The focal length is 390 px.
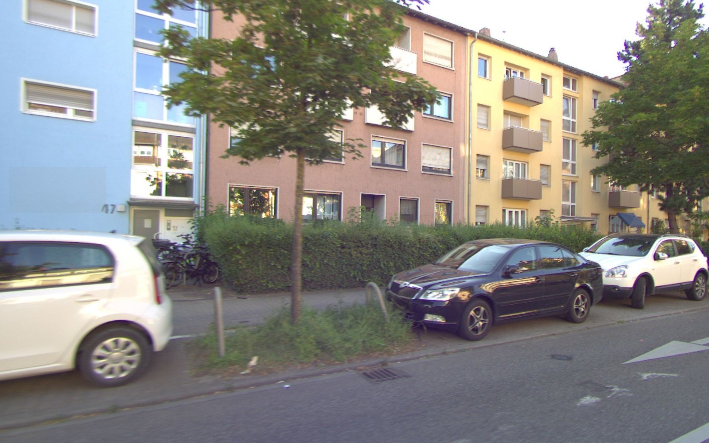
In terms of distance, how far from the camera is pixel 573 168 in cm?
2669

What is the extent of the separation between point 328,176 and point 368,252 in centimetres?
819

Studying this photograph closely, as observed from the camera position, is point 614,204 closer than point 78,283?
No

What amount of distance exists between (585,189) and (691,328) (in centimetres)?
2288

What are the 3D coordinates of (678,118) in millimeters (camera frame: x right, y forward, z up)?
(7910, 9378, 2422)

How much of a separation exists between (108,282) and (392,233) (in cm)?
732

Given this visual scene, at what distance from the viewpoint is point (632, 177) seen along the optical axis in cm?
1117

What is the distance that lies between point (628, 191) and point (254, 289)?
94.6 feet

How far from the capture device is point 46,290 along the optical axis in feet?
12.1

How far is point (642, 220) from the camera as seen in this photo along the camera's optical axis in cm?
2999

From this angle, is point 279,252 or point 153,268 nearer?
point 153,268

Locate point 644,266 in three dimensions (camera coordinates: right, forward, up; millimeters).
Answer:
(6446, 8545, -959)

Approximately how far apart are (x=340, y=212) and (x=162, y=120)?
7.86m

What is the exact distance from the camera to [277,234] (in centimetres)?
899

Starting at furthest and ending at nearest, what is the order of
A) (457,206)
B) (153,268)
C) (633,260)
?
(457,206), (633,260), (153,268)

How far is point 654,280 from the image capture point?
8.79 metres

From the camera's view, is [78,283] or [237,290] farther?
[237,290]

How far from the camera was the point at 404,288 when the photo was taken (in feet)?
20.0

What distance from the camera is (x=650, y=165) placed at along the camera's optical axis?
1116 centimetres

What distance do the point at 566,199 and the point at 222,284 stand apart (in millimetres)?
24376

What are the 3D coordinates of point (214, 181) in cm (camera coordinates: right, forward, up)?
(-543, 1554, 149)

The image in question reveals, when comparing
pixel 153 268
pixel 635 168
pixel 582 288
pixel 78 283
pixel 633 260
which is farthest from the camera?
pixel 635 168

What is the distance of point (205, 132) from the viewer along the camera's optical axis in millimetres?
15332
